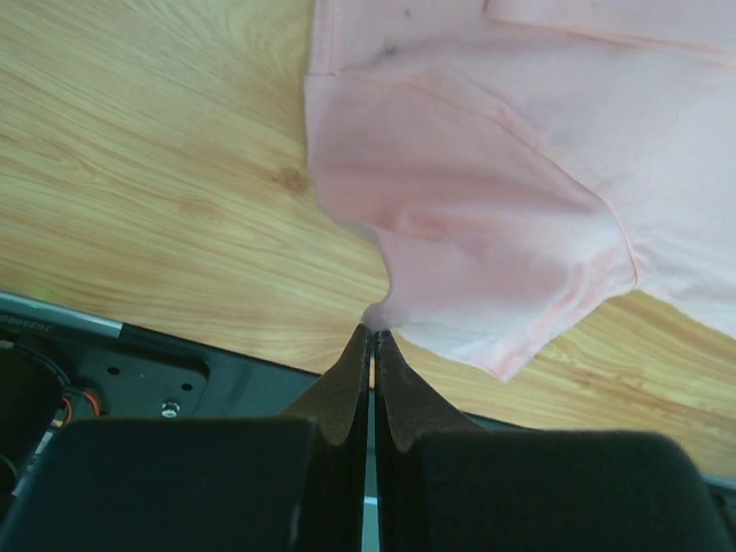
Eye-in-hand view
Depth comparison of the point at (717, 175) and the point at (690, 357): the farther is the point at (690, 357).
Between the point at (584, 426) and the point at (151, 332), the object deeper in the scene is the point at (584, 426).
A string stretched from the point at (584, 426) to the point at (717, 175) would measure 22.1 centimetres.
